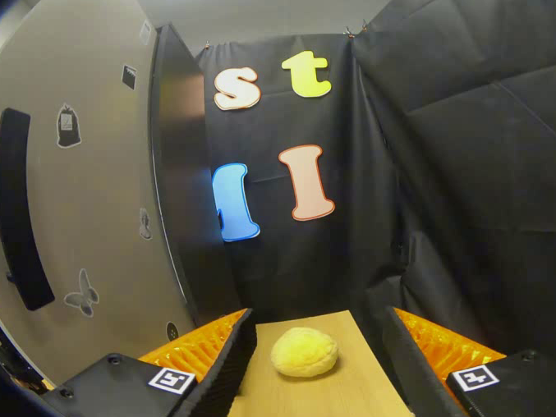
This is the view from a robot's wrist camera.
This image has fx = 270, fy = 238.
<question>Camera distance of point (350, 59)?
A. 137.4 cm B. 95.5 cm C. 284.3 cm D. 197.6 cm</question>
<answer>B</answer>
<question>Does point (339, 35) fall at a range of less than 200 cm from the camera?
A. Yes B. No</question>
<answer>A</answer>
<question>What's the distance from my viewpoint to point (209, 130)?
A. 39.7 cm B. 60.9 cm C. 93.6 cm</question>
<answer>C</answer>
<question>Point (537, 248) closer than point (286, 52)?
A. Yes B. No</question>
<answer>A</answer>
